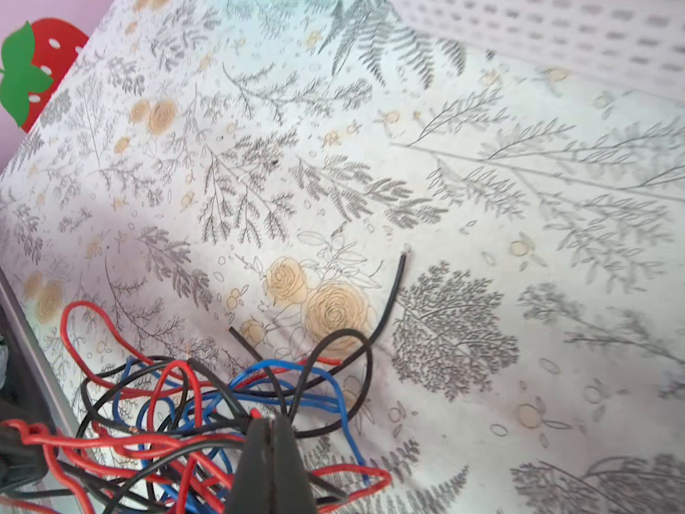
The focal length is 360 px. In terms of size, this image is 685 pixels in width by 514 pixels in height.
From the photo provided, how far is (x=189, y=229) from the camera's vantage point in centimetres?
27.4

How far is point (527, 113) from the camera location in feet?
0.721

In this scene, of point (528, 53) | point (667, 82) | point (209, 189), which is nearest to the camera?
point (667, 82)

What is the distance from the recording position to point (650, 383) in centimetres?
17.5

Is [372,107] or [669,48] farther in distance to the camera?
[372,107]

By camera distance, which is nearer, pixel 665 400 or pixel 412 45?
pixel 665 400

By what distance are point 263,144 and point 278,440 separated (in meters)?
0.231

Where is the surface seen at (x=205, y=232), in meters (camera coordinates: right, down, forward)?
(-0.107, -0.018, 0.268)

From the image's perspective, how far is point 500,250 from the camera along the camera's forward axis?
0.670 ft

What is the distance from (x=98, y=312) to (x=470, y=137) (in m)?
0.301

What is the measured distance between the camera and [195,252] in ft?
0.872

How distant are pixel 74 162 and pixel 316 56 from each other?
0.296m

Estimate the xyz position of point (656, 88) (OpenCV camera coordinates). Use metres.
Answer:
(0.138, -0.072, 0.190)

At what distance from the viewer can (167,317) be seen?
0.257 meters

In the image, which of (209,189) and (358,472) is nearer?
(358,472)

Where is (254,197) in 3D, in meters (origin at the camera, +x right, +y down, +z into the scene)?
(-0.067, -0.042, 0.263)

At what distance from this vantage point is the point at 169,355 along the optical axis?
247 millimetres

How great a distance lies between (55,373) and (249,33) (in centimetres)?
33.4

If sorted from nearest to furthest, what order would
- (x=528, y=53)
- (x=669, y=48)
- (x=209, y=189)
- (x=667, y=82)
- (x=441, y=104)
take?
(x=669, y=48)
(x=667, y=82)
(x=528, y=53)
(x=441, y=104)
(x=209, y=189)

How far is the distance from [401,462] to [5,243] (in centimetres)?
46.8

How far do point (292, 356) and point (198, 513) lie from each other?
3.73 inches

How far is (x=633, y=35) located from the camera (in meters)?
0.162

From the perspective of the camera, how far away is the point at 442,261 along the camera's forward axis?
0.211m
